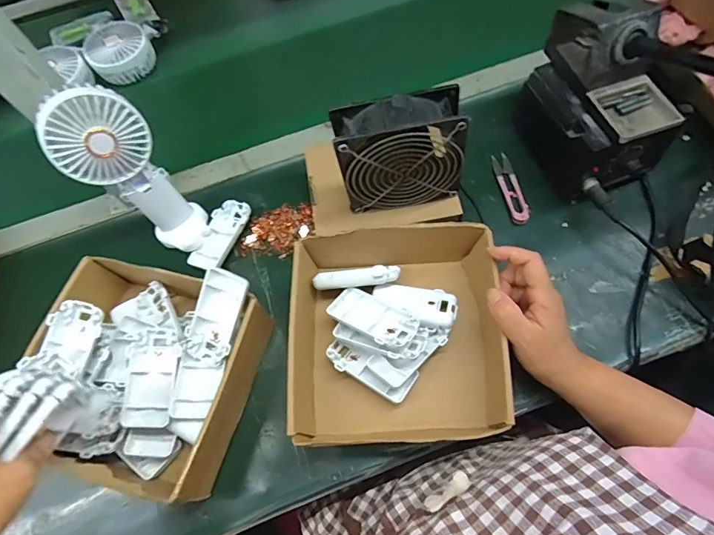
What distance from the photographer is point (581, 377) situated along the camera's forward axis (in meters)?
0.378

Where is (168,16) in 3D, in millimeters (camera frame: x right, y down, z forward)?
(-291, -389, 716)

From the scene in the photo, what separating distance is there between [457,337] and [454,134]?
0.694 feet

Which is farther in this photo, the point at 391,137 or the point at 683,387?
the point at 683,387

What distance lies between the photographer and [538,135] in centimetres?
51.9

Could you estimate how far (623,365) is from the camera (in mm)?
441

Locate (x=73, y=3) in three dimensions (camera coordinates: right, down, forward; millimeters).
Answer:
(-473, -440, 782)

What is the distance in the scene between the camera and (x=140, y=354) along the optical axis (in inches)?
17.22

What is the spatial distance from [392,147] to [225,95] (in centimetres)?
46.2

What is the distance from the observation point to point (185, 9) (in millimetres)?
725

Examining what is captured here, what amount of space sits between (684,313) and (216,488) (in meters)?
0.531

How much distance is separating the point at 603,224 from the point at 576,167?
0.244 feet

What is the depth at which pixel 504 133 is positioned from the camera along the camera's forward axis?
22.02 inches

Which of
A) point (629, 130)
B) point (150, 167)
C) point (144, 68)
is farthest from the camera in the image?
point (144, 68)

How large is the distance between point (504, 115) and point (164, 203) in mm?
428

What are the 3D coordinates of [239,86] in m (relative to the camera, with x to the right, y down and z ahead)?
(-0.189, -0.294, 0.736)

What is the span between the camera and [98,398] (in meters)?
0.440

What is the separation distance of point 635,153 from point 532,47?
177 millimetres

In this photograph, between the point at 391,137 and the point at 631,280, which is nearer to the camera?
the point at 391,137

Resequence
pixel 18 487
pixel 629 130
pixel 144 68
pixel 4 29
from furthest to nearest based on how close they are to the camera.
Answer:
pixel 144 68, pixel 629 130, pixel 4 29, pixel 18 487

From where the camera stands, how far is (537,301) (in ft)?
1.265

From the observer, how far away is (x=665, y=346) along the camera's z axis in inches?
17.15

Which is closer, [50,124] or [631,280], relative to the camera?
[50,124]
